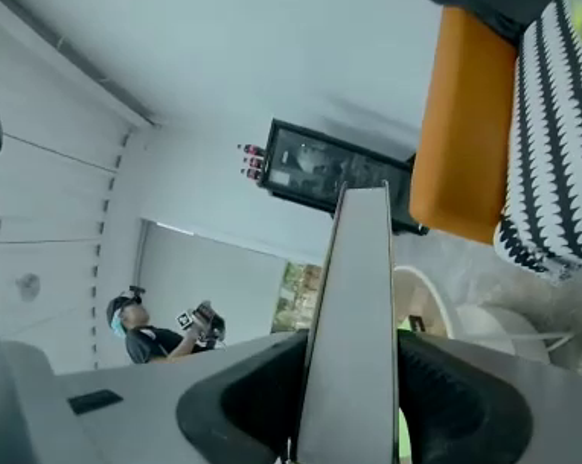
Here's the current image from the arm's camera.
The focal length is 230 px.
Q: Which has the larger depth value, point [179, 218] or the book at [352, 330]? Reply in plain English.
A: Seen from the camera, of point [179, 218] and the book at [352, 330] the further one is point [179, 218].
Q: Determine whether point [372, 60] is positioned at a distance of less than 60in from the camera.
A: yes
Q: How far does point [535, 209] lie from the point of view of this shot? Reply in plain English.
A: Point [535, 209] has a depth from the camera of 242mm.
